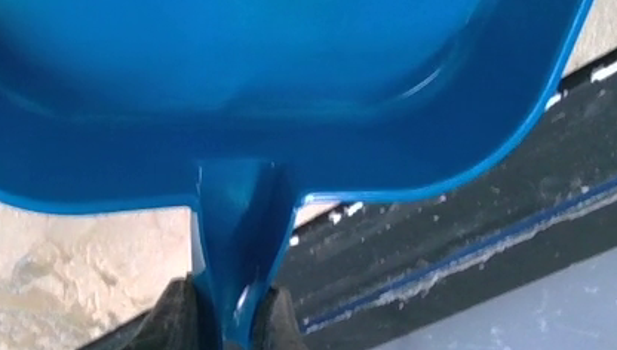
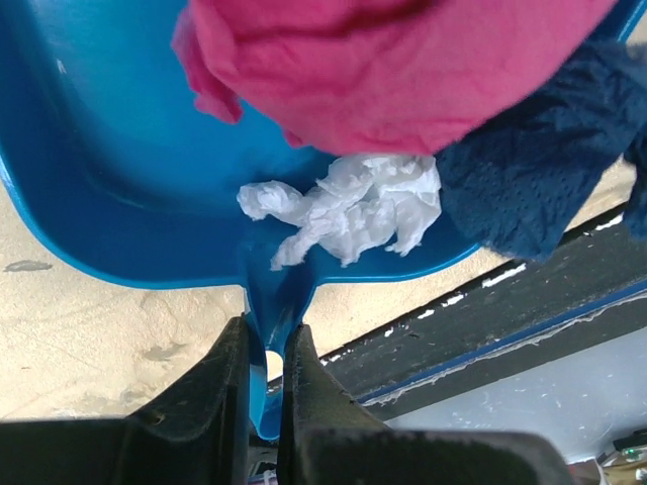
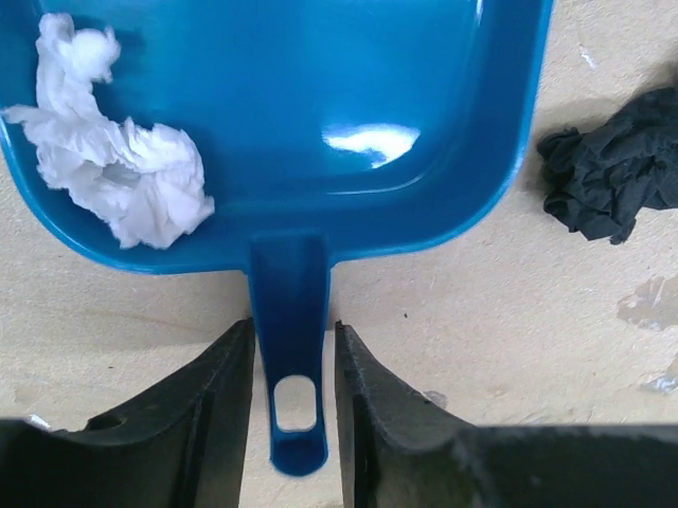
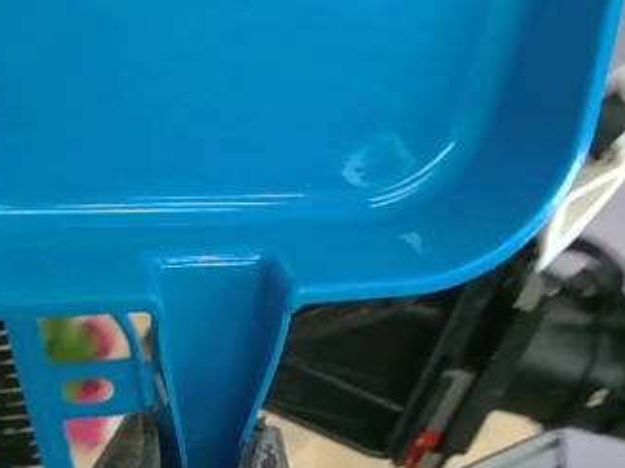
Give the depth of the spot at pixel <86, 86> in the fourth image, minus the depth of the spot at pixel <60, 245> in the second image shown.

3 cm.

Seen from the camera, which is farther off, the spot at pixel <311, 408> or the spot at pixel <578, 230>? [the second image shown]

The spot at pixel <578, 230>.

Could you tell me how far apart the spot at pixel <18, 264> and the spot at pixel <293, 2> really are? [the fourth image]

About 6 cm.

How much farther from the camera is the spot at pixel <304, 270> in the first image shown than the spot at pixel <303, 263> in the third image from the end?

12 cm.

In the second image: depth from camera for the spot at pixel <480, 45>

About 7 cm.

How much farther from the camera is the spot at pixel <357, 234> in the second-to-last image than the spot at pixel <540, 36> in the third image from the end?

5 cm.

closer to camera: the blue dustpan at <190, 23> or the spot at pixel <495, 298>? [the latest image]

The blue dustpan at <190, 23>.

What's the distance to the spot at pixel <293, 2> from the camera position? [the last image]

About 13 cm.

